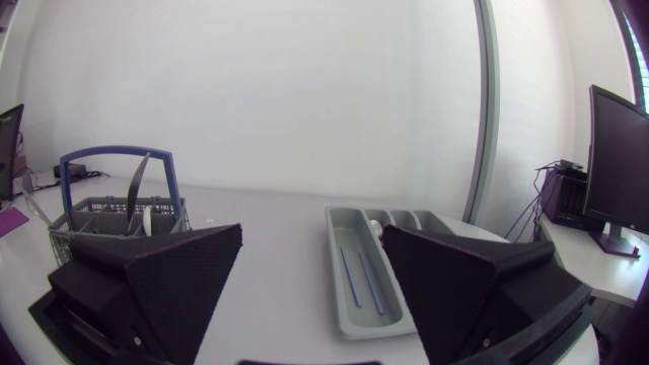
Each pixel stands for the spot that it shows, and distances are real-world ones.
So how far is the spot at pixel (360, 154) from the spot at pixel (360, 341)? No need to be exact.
~65 centimeters.
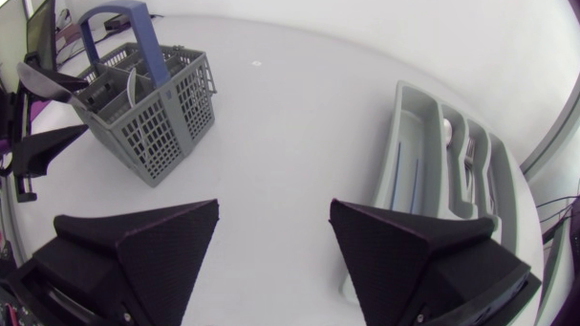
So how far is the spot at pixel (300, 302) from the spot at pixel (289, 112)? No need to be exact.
~27 centimeters.
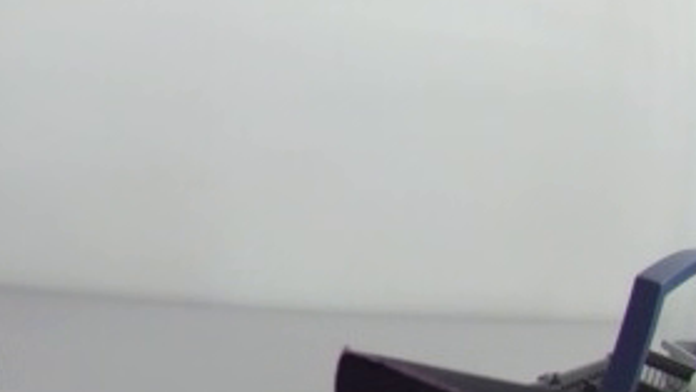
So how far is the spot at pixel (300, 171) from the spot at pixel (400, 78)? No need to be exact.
~20 centimeters.
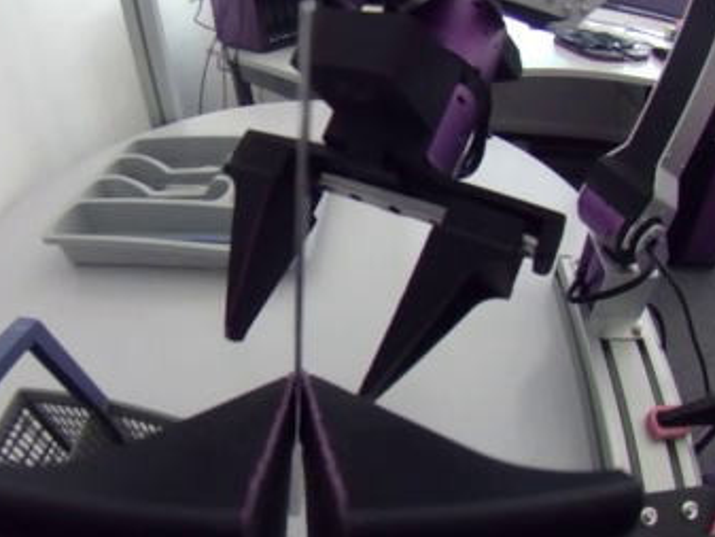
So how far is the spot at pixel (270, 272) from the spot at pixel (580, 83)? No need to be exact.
~243 centimeters.
